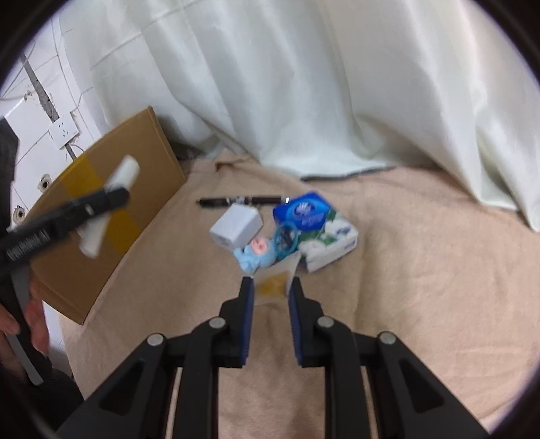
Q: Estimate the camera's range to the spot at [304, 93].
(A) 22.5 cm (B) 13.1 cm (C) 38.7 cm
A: (A) 22.5 cm
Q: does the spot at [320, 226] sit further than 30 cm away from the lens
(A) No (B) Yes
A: (A) No
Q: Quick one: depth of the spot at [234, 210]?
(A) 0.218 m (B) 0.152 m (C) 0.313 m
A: (A) 0.218 m
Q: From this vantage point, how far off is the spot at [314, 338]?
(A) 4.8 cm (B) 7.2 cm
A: (B) 7.2 cm
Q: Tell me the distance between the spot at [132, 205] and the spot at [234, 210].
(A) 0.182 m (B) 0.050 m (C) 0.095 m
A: (A) 0.182 m
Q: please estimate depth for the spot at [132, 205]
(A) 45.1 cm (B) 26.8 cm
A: (B) 26.8 cm
